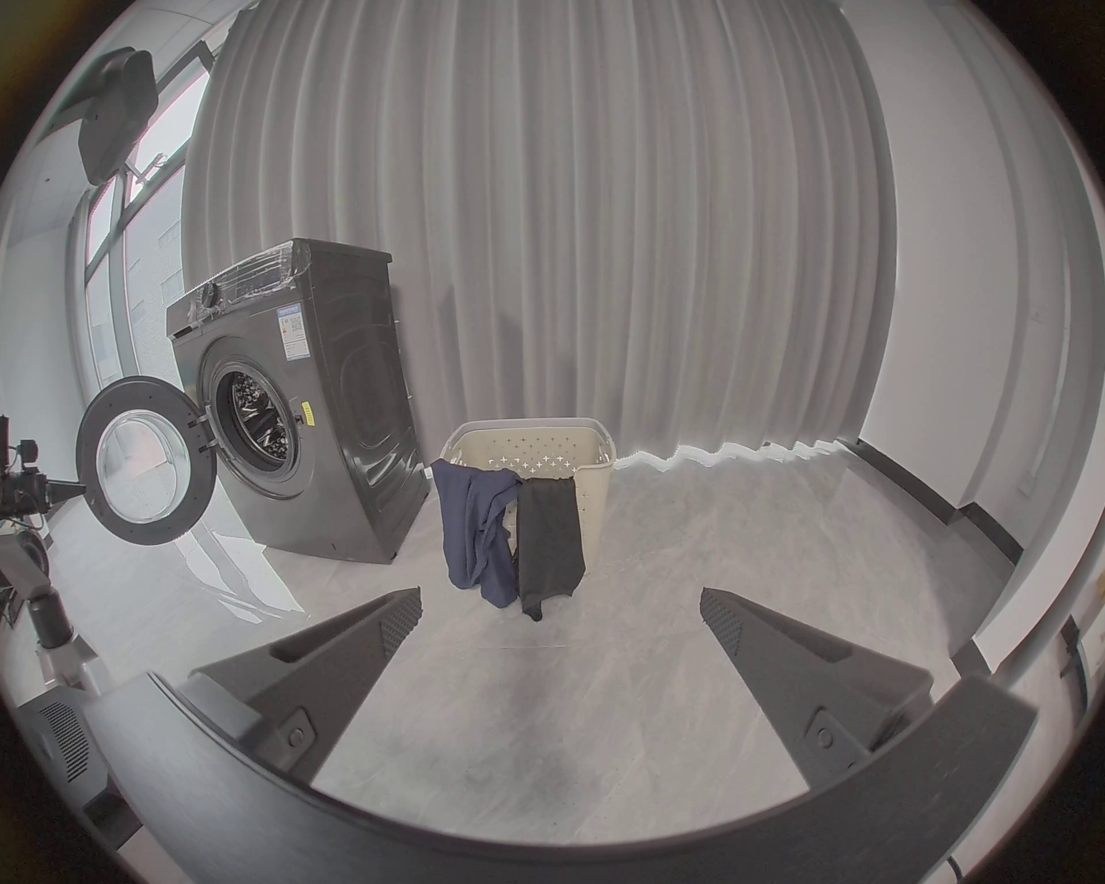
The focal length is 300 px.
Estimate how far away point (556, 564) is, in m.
0.609
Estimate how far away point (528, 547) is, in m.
0.585
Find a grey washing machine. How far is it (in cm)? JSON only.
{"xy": [285, 345], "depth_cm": 46.6}
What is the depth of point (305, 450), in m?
0.582
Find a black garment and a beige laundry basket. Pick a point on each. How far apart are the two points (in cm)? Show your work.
Black garment: pixel (550, 544), depth: about 59.6 cm
Beige laundry basket: pixel (535, 446), depth: about 82.8 cm
Gap in the image plane: about 20.2 cm
Depth gap = 82.8 - 59.6 = 23.2 cm
Total distance = sqrt(gap in the image plane^2 + depth gap^2) = sqrt(20.2^2 + 23.2^2) = 30.8 cm
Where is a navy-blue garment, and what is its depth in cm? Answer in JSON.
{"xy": [473, 495], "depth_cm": 55.9}
